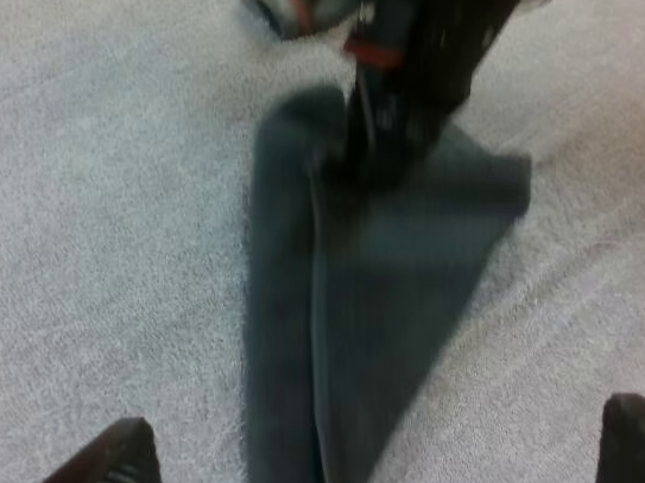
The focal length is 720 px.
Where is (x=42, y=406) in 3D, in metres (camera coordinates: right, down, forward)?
(-0.136, 0.080, 0.358)

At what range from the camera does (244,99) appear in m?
0.476

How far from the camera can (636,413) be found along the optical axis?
8.4 cm

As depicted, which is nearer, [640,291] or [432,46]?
[432,46]

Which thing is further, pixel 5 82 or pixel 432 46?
pixel 5 82

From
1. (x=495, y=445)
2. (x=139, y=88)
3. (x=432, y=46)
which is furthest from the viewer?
(x=139, y=88)

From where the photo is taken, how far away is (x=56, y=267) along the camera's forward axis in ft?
1.301

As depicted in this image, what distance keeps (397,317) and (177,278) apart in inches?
4.92

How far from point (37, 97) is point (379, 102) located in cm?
22.6

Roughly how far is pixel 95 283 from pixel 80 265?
0.56 inches

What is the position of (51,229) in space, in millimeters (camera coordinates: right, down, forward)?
(-150, -7, 408)

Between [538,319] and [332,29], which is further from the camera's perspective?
[332,29]

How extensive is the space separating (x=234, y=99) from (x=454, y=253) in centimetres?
17.4

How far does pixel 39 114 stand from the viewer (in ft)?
1.465

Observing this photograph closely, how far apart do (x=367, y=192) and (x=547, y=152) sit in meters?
0.135

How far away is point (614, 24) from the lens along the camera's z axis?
1.850 ft

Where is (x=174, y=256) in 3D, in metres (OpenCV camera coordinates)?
(-0.083, 0.009, 0.410)

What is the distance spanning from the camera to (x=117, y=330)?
383mm

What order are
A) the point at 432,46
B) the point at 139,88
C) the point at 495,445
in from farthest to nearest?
1. the point at 139,88
2. the point at 495,445
3. the point at 432,46

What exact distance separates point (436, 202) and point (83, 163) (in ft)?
0.703

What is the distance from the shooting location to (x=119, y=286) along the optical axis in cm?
39.6

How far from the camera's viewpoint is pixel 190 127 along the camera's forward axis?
0.458m

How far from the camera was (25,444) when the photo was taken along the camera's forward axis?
0.348 metres
